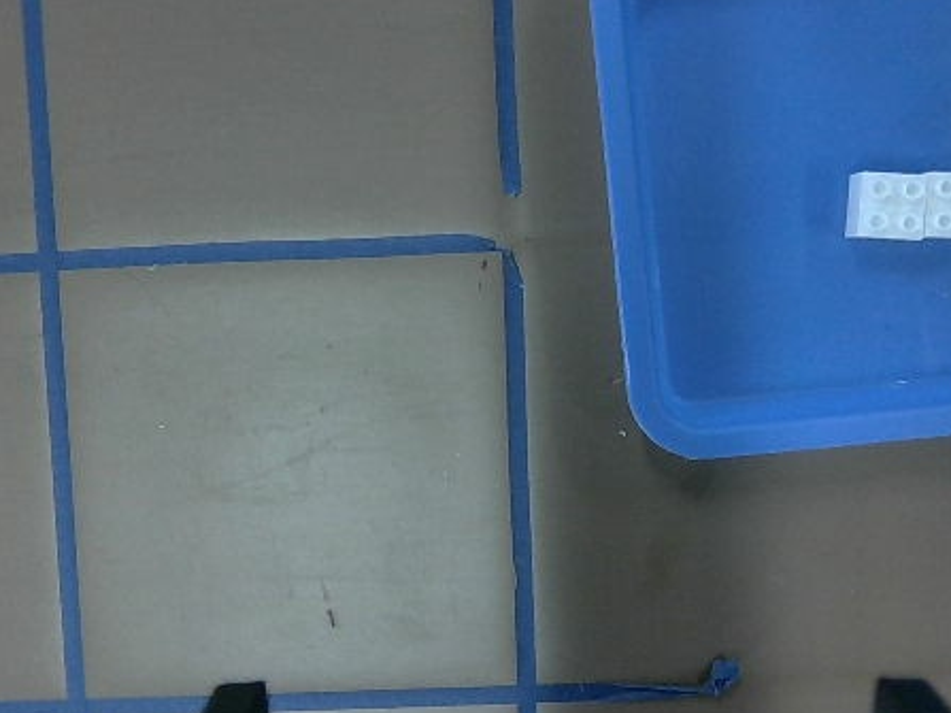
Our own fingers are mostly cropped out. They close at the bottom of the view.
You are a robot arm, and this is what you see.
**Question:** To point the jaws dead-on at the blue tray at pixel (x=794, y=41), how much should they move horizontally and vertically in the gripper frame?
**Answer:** Move the gripper 13.7cm to the right and 17.1cm up.

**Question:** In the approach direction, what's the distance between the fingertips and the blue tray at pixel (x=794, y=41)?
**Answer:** Roughly 35.7cm ahead of the tips.

